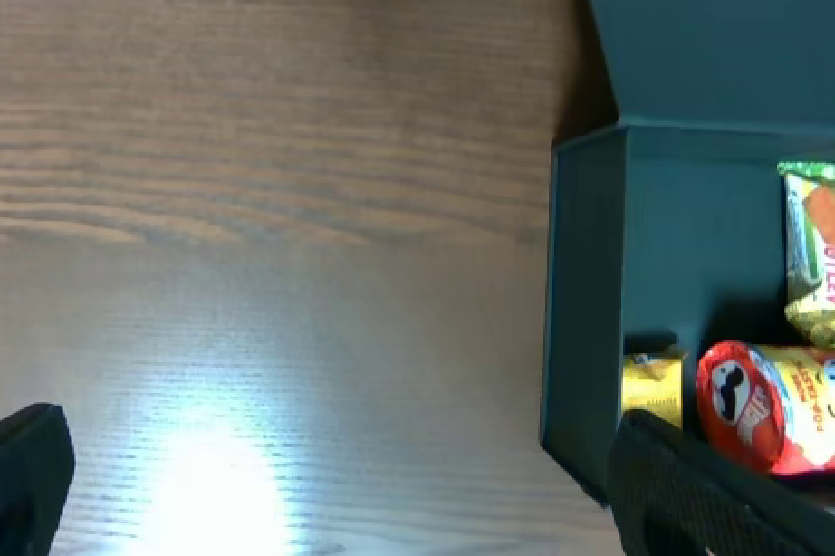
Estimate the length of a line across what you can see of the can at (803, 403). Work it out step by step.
Physical size ≈ 6.4 cm
Opposite edges: (803, 348), (803, 475)
Size in pixels = 475 - 348 = 127 px
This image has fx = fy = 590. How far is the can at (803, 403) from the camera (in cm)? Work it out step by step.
Distance = focal length × physical size / size in pixels = 590 × 6.4 / 127 = 29.7 cm
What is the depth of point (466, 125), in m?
0.352
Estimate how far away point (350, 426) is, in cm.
35.0
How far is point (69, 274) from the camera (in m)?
0.345
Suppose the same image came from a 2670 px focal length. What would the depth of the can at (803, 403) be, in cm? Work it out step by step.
Distance = focal length × physical size / size in pixels = 2670 × 6.4 / 127 = 134.6 cm
